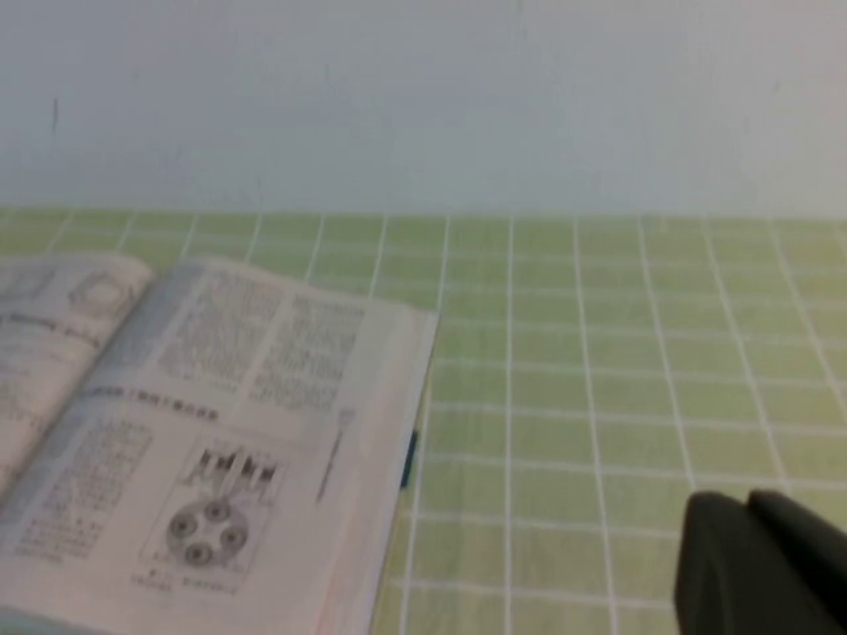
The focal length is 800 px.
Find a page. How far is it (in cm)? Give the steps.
Position in the image: (226, 438)
Opposite edges: (52, 429), (393, 505)
Size in pixels = √((393 − 52)² + (505 − 429)²) = 349 px
Actual size ≈ 18.5 cm
Distance from the camera = focal length × actual size ÷ size in pixels = 800 × 18.5 ÷ 349 = 42.4 cm
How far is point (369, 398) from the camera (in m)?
0.472
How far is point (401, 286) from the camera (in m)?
0.562
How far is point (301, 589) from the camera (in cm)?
37.4
